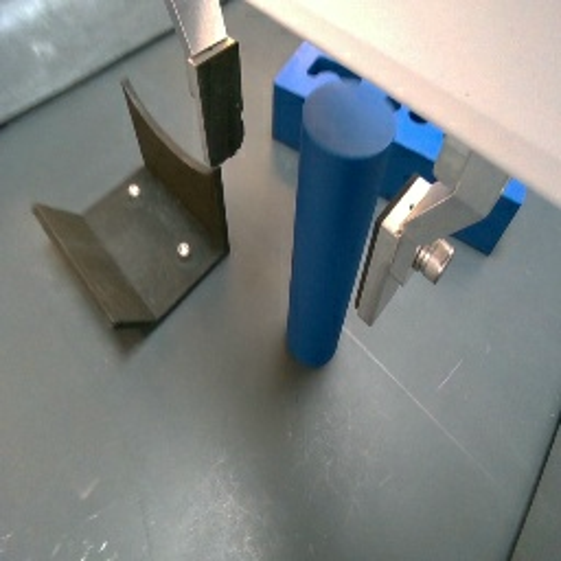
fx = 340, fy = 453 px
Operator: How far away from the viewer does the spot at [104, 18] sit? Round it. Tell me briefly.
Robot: Roughly 41 cm from the viewpoint.
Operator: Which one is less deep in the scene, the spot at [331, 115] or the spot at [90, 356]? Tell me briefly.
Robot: The nearer one is the spot at [331, 115].
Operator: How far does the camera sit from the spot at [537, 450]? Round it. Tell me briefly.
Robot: Roughly 23 cm from the viewpoint.
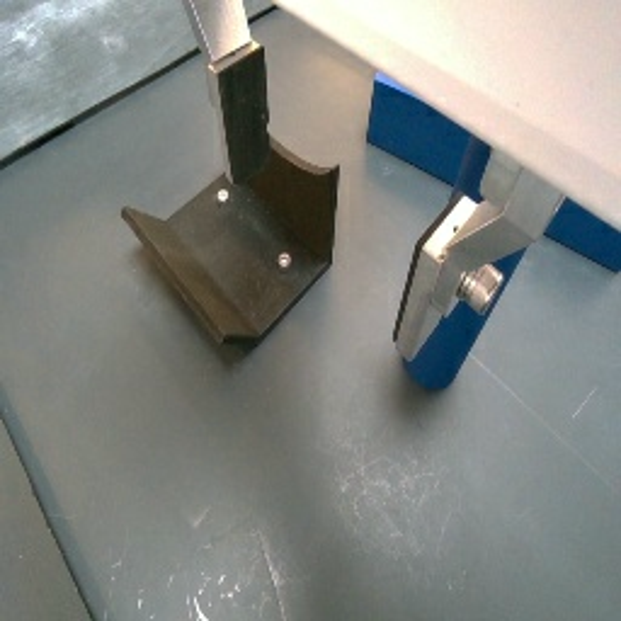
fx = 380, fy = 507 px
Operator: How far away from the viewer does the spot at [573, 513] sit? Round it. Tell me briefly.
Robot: Roughly 22 cm from the viewpoint.
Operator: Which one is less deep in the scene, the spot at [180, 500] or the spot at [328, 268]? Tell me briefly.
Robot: The nearer one is the spot at [180, 500].
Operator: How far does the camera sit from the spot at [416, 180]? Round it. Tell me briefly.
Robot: Roughly 34 cm from the viewpoint.
